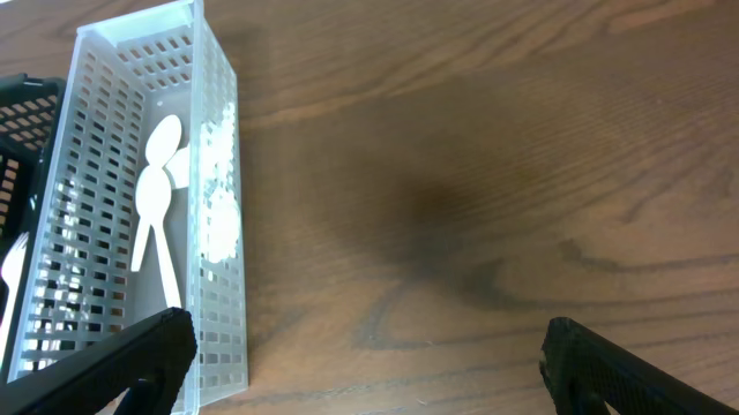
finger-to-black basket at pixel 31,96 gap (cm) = 40.0
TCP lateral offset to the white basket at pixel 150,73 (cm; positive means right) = -22.6
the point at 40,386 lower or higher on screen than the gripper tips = lower
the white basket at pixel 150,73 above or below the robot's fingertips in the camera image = above
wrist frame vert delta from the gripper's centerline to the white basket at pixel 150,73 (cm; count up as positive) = 3.6
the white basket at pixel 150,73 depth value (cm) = 38.6
